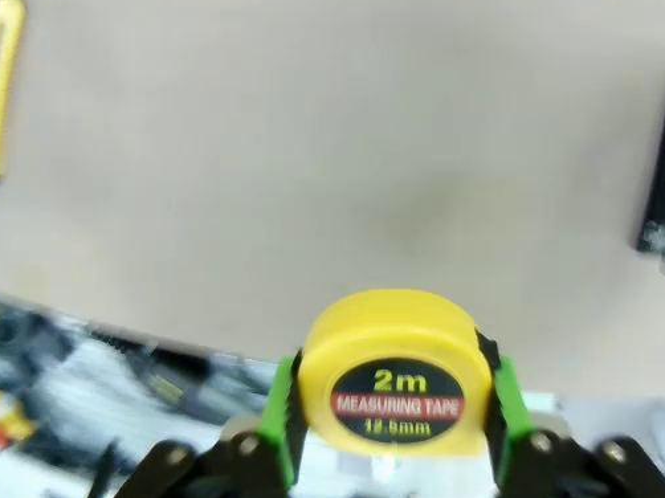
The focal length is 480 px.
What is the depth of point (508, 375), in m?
0.12
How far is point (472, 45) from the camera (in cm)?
21.4
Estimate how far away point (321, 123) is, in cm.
23.6
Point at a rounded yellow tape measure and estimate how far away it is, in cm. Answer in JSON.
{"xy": [394, 371], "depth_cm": 11.9}
